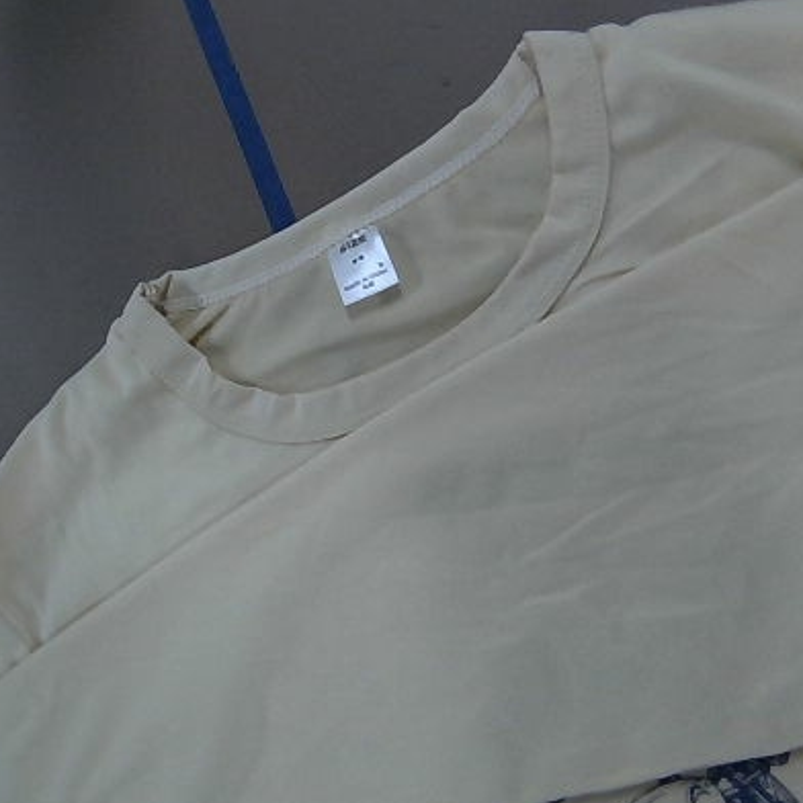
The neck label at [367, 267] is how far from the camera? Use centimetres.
33.1 cm.
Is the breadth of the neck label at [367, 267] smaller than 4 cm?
Yes.
